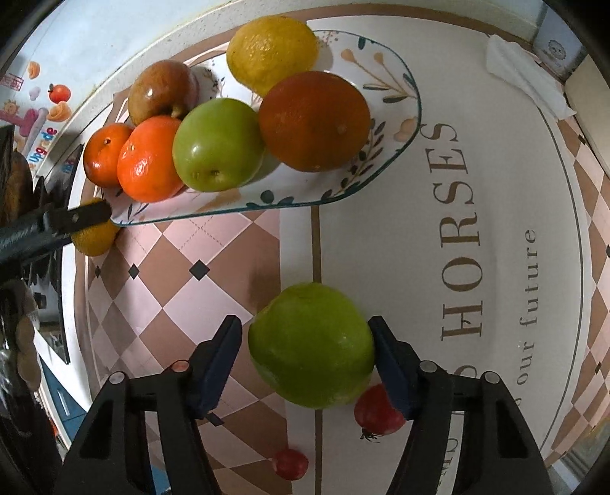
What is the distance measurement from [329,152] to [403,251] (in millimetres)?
69

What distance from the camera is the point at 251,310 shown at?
14.4 centimetres

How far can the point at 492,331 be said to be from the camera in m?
0.107

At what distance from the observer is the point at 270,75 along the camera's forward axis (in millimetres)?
111

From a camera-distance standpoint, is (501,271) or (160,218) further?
(160,218)

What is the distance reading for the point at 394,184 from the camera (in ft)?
0.425

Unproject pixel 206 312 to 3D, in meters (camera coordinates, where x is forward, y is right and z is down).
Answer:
(0.152, -0.068, 0.037)

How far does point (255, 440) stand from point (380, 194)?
0.194m

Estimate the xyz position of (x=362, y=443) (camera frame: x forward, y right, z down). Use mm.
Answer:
(120, 40, 125)

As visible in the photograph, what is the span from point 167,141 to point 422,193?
0.519 ft

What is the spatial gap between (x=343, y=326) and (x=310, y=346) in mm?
15

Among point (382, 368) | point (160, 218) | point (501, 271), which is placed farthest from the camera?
point (160, 218)

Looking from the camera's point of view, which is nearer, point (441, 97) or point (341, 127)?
point (341, 127)

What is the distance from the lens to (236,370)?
0.144m

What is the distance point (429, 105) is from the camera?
0.126 m

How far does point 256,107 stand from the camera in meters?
0.148

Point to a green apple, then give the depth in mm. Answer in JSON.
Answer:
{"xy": [217, 145], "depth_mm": 97}

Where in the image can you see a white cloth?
[525,76]

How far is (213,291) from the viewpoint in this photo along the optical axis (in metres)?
0.152

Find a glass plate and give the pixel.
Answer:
(397, 68)
